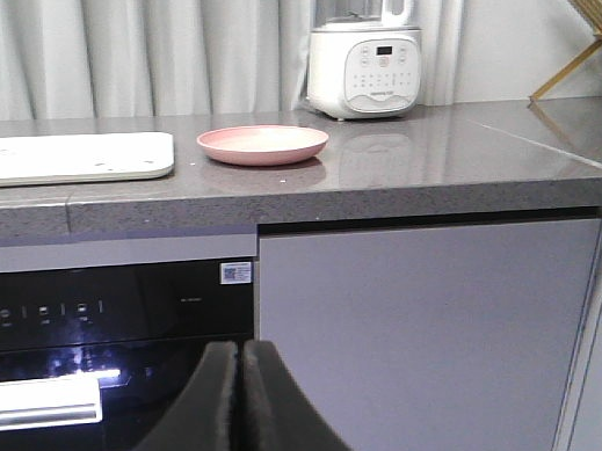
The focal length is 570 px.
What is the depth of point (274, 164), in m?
0.794
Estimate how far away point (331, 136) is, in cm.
100.4
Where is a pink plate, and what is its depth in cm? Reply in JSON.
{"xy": [232, 139], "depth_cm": 93.1}
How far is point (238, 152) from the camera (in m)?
0.784
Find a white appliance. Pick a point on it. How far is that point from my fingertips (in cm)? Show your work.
Where the fingertips would meet: at (241, 384), depth ≈ 12.0 cm
White appliance: at (365, 56), depth ≈ 106.3 cm
Ahead = object depth − fingertip depth = 106.3 − 12.0 = 94.3 cm
Right of the fingertips ≈ 23.0 cm
Down from the fingertips ≈ -37.1 cm
Total distance = √(ahead² + right² + down²) = √(94.3² + 23.0² + (-37.1)²) = 103.9 cm
